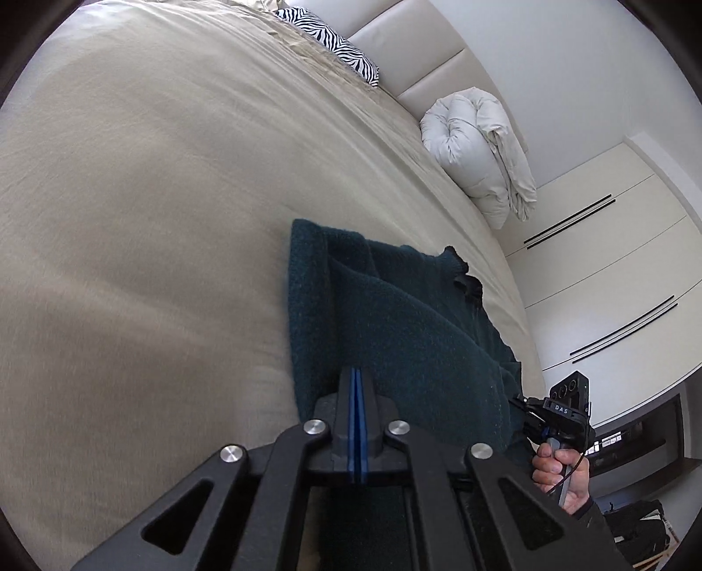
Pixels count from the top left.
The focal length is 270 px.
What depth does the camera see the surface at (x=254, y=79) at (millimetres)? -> 215 millimetres.
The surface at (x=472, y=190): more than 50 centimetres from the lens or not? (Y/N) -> Y.
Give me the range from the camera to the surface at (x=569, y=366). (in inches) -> 53.1 inches.
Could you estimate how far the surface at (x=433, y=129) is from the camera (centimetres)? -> 108.5 centimetres.
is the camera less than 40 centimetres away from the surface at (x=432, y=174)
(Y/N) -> N.
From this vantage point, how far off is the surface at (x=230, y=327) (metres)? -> 0.102 metres.
